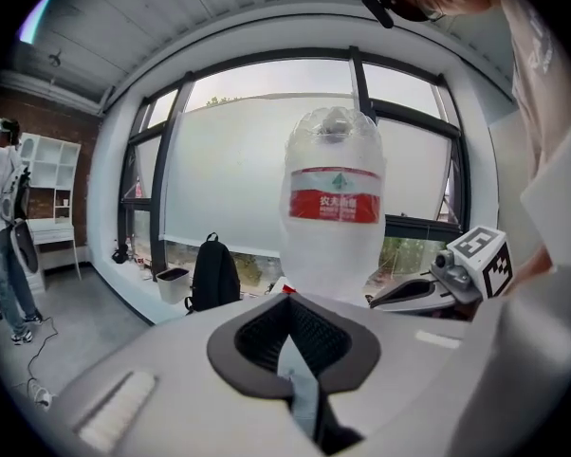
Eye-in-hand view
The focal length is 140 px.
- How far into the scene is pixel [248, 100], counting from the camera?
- It's roughly 92.9 cm from the lens.
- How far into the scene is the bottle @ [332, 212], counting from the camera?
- It's roughly 24.8 cm from the lens.
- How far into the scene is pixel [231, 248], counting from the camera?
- It's roughly 104.5 cm from the lens.
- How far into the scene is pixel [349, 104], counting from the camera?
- It's roughly 81.0 cm from the lens.
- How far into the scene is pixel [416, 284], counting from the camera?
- It's roughly 14.7 cm from the lens.
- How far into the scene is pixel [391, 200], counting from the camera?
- It's roughly 85.7 cm from the lens.
